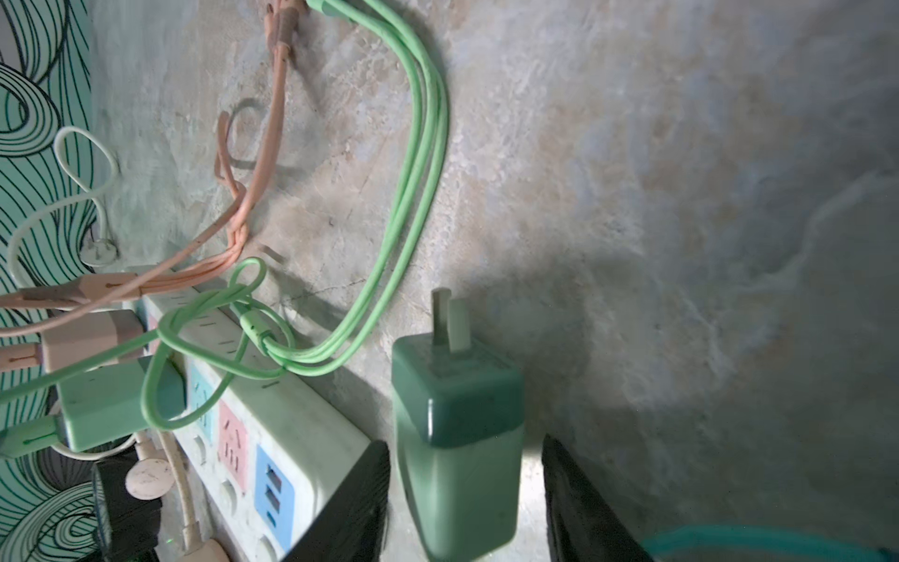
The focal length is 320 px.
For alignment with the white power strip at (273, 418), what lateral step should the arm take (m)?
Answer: 0.085 metres left
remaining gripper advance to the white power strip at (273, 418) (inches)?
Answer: 1.6 inches
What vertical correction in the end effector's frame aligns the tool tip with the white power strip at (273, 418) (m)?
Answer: 0.031 metres down
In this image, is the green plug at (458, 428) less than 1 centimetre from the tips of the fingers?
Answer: no
